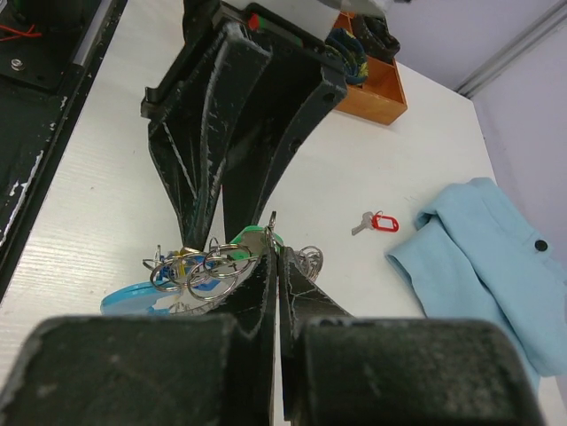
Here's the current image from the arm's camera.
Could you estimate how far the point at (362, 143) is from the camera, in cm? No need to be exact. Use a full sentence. The estimated depth of the point at (362, 143) from the camera is 53 centimetres.
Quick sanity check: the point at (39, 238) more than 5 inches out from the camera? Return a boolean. true
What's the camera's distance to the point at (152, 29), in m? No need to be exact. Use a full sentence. The distance from the camera to the point at (152, 29) is 0.44 metres.
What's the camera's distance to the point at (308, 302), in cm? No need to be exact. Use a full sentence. The point at (308, 302) is at a depth of 9 centimetres.
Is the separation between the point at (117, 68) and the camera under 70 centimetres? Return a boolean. true
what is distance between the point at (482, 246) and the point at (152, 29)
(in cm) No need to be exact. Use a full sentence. As the crow flies, the point at (482, 246) to the point at (152, 29) is 52 centimetres.
